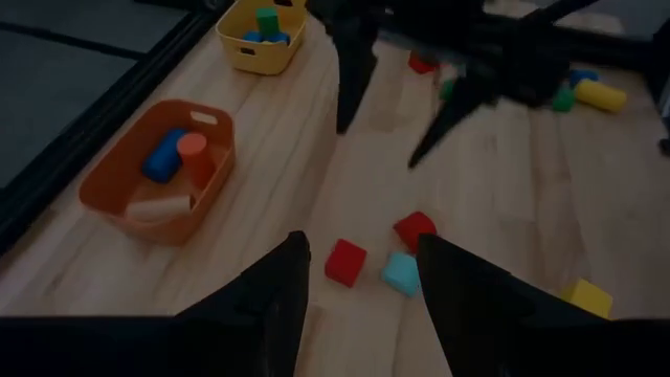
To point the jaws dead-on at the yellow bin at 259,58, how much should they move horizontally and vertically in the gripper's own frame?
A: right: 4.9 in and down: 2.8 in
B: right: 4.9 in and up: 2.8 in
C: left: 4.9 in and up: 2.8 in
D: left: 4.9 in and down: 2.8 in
C

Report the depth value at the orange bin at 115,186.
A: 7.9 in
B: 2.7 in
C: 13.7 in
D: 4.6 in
C

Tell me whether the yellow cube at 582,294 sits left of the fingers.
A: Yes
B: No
B

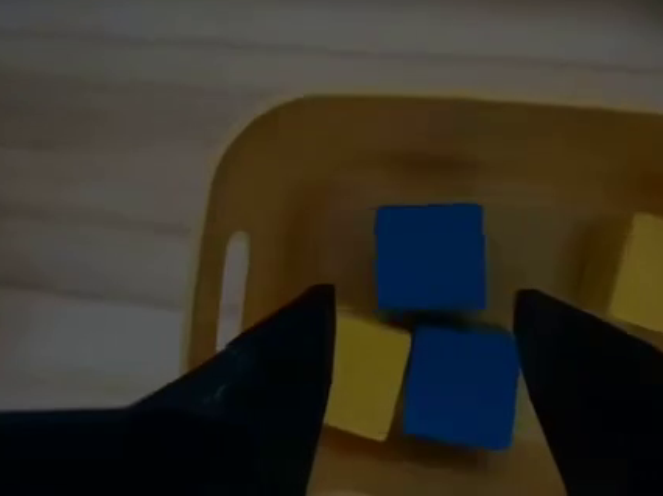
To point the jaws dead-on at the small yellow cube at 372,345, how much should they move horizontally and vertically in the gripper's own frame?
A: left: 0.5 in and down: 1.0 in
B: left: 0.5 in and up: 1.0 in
A

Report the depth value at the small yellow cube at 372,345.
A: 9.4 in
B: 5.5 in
B

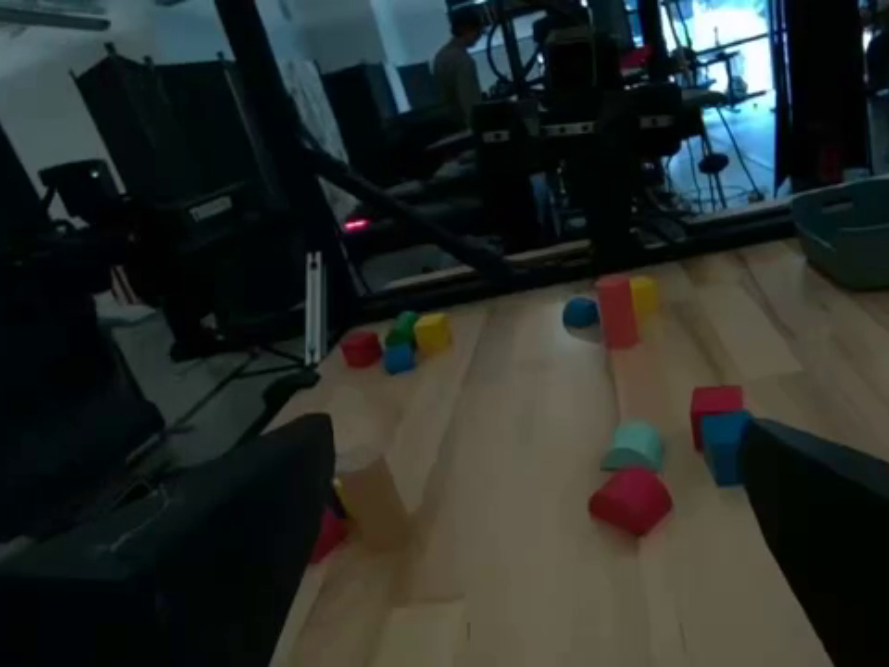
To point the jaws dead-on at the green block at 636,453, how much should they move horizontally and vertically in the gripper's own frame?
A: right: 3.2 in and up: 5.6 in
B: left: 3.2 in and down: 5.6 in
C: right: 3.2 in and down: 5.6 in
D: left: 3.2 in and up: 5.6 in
C

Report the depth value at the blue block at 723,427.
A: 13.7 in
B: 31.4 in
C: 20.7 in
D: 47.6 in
A

